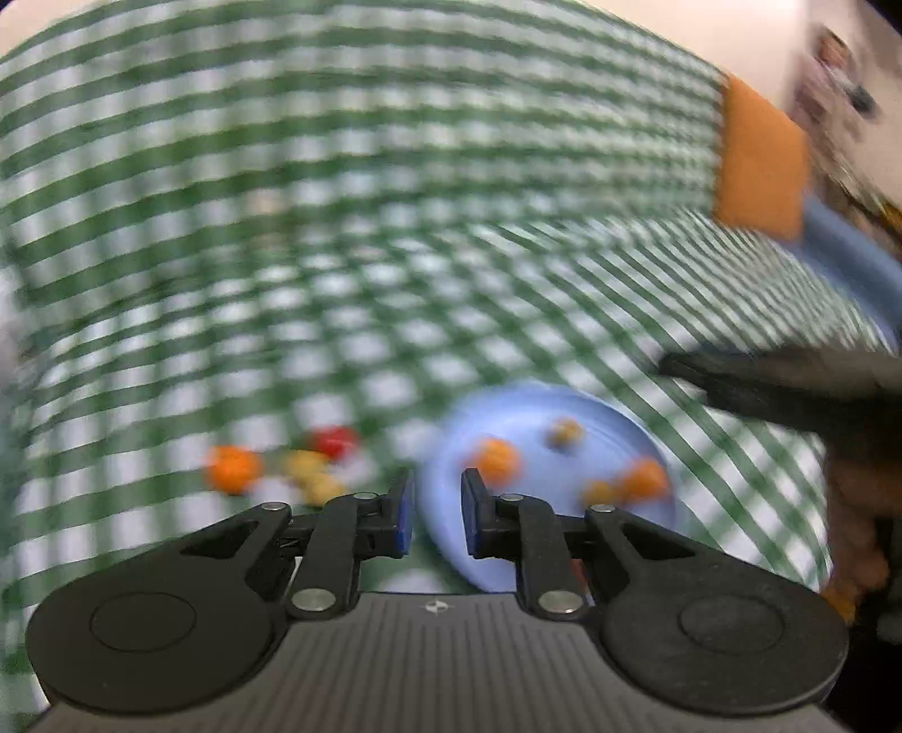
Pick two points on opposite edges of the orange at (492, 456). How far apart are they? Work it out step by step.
Physical size ≈ 3.7 cm
Edge pixels: (479, 442), (513, 480)
Size in the image = √((513 − 479)² + (480 − 442)²) = 51 px
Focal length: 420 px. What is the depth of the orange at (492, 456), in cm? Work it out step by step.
Distance from the camera = focal length × physical size ÷ size in the image = 420 × 3.7 ÷ 51 = 30.5 cm
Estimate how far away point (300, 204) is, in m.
0.484
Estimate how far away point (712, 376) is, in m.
0.156
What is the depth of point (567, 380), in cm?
40.9
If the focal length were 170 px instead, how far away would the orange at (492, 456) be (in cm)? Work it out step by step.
Distance from the camera = focal length × physical size ÷ size in the image = 170 × 3.7 ÷ 51 = 12.3 cm
